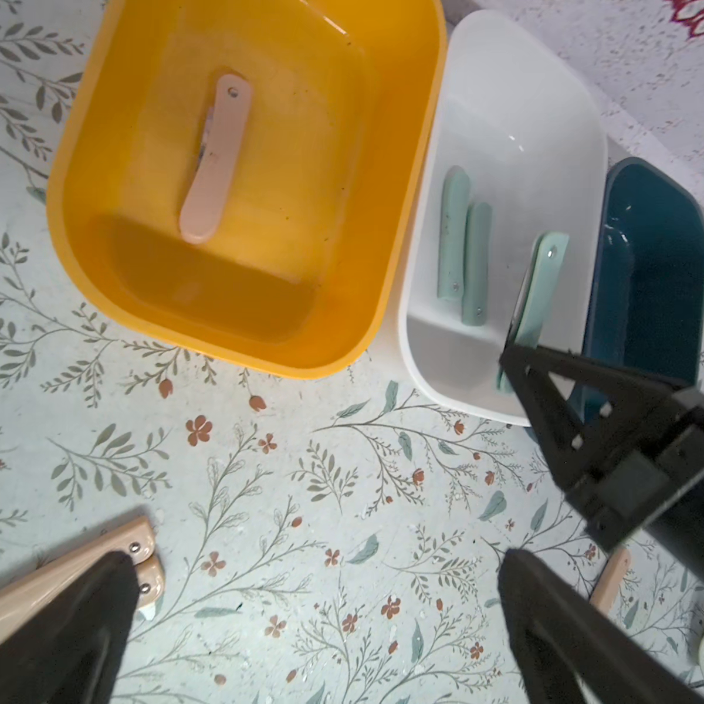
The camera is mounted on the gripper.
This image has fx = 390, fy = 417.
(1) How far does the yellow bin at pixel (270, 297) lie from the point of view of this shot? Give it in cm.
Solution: 25.8 centimeters
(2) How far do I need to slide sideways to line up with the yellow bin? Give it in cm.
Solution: left: 3.7 centimeters
